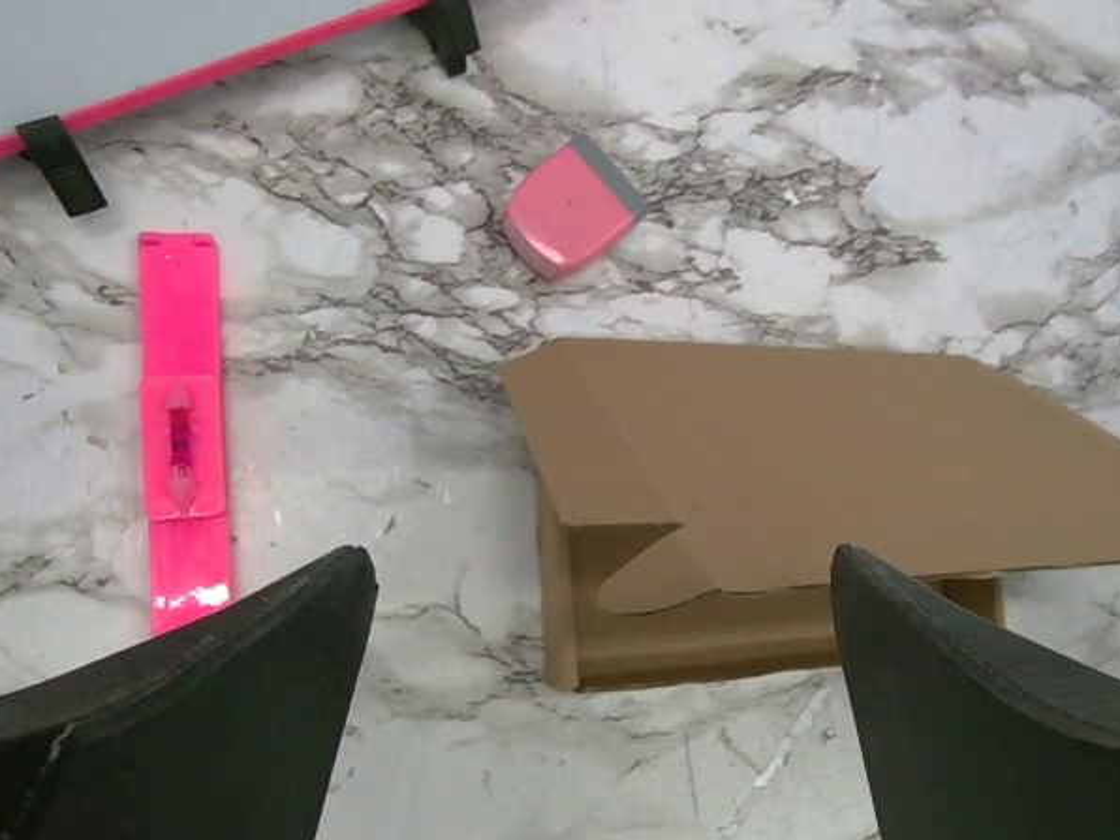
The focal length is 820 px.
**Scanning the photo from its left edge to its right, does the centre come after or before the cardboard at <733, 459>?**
before

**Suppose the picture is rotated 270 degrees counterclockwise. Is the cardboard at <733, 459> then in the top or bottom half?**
bottom

